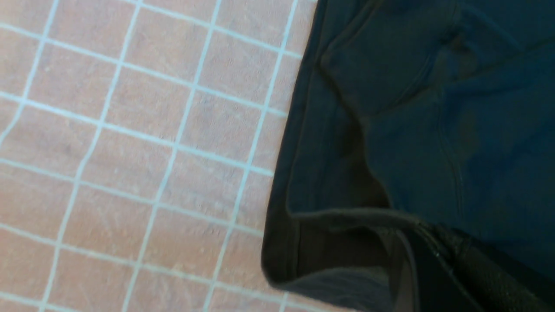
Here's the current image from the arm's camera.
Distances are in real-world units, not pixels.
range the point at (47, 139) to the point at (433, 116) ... 25.1 cm
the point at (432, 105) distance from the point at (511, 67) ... 6.6 cm
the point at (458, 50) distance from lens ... 27.1 cm
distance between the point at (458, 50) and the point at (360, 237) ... 14.5 cm
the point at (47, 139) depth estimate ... 24.4 cm
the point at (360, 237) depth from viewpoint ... 26.2 cm
